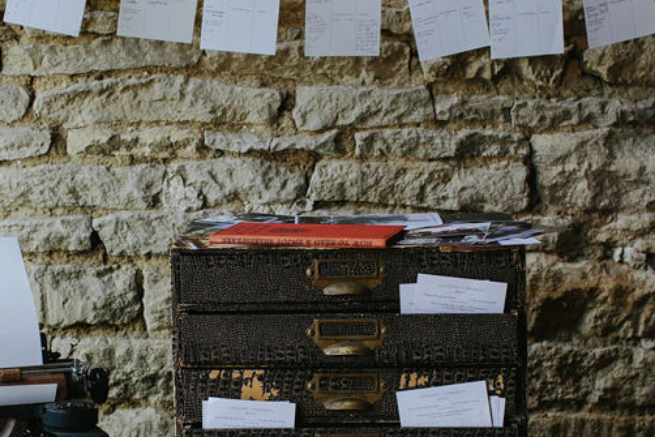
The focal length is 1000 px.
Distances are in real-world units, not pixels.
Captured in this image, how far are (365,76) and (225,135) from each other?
0.34 metres

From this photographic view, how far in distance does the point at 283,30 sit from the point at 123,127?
416 millimetres

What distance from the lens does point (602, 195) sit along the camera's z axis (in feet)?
7.61

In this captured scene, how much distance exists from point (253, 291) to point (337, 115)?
0.77m

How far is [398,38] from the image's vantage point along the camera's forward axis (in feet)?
7.46

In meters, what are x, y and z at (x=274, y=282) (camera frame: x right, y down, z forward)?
(-0.08, 0.10, 1.58)

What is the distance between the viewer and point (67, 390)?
1.63 meters

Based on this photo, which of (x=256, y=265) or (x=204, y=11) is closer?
(x=256, y=265)

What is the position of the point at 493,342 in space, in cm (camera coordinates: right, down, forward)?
(26, 20, 160)

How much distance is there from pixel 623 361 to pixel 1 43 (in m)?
1.57

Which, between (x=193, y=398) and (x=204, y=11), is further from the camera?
(x=204, y=11)

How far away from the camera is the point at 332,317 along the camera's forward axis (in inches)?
62.3

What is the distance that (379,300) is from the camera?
5.24ft

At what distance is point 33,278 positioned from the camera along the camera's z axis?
2175 mm

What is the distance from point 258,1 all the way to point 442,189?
1.91 ft

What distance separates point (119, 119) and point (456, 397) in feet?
3.35

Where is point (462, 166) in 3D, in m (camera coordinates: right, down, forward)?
(0.30, -0.12, 2.29)

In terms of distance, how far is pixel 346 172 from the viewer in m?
2.25

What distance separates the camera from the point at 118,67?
2180mm

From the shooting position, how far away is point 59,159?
2.19 meters

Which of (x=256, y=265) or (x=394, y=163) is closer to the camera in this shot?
(x=256, y=265)
